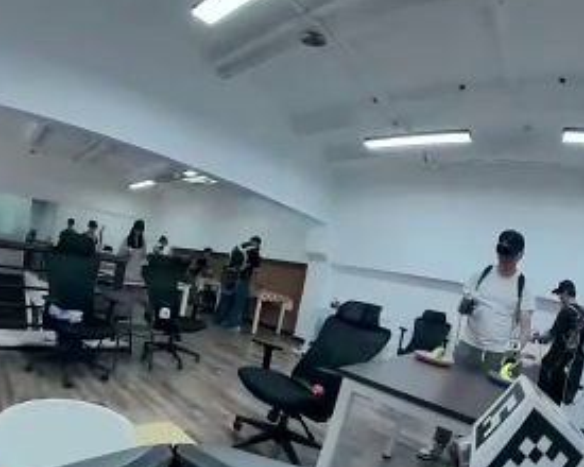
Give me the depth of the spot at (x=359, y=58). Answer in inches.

152.7 in.

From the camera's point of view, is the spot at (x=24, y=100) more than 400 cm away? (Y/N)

N.

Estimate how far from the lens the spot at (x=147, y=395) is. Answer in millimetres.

2121 mm.

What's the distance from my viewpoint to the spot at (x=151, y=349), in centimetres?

309.5 cm.

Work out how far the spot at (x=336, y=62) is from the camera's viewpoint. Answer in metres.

3.996 m.

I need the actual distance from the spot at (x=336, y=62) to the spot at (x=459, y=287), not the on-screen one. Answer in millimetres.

3750 mm.

